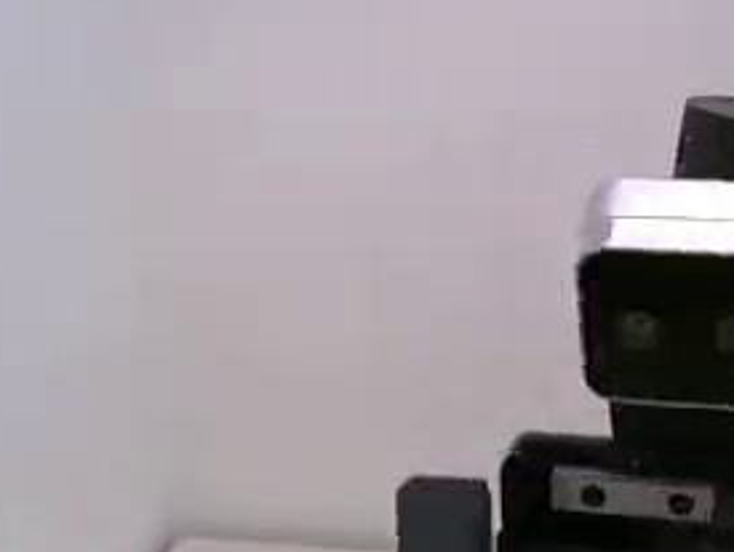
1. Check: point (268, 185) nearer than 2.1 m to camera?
Yes
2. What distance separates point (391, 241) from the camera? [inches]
Looks like 36 in.
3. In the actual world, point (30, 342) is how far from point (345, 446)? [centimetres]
Approximately 33 cm.
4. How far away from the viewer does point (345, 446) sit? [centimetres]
I'd estimate 99 cm.
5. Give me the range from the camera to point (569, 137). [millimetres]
865 mm or so.
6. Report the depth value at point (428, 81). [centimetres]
Its depth is about 87 cm.
